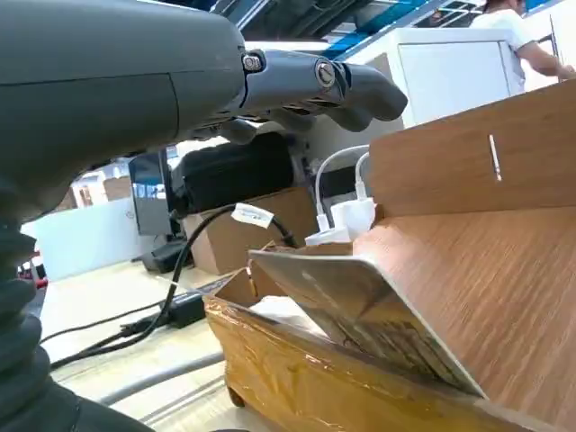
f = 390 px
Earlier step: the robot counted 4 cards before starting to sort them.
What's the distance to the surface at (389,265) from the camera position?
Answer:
approx. 25.4 cm
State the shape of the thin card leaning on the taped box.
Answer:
It is flat and rectangular with rounded corners.
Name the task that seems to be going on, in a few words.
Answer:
Possibly handling a card at a box.
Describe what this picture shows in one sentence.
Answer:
A dark robotic hand reaches over a cluttered table with a taped brown box, a thin card leaning in it, a wood-grain panel, white plugs and black cables.
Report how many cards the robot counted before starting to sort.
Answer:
The robot counted 4 cards.
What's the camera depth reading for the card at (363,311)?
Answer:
approx. 10.2 cm
